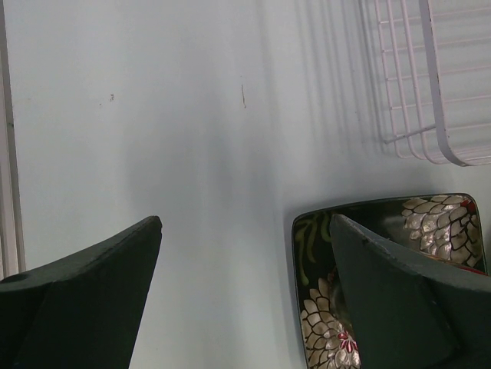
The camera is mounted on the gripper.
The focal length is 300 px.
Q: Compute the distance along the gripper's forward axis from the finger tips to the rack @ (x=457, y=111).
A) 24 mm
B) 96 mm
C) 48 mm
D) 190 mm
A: D)
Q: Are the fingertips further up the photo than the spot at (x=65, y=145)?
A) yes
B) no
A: B)
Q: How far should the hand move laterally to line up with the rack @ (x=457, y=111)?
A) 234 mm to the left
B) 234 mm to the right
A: B)
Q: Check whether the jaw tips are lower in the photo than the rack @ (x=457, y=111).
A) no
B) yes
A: B)
